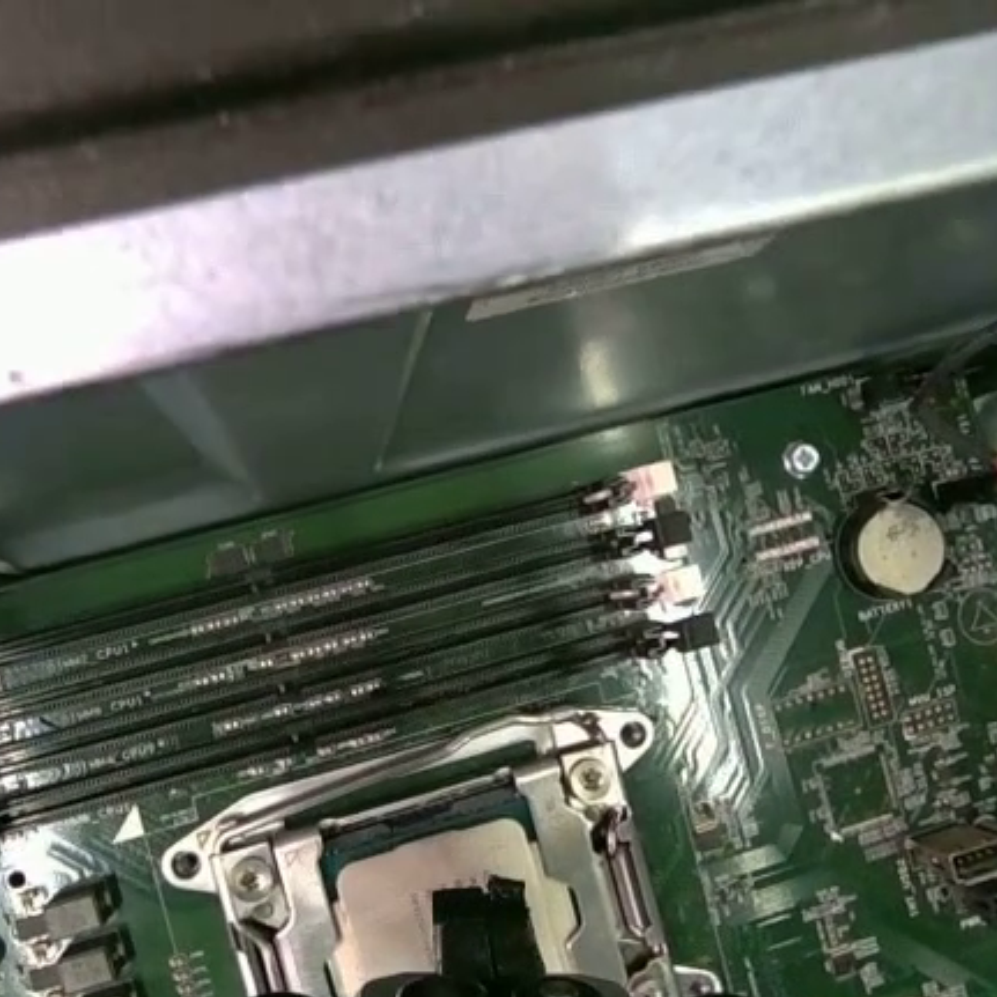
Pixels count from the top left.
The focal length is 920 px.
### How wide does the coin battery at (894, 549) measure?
~2cm

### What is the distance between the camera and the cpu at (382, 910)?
~18cm

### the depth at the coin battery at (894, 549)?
~19cm

